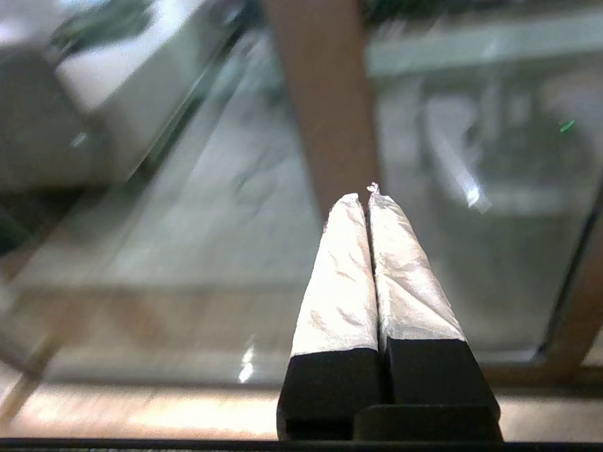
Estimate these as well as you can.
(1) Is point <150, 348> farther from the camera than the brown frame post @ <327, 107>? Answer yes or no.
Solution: Yes.
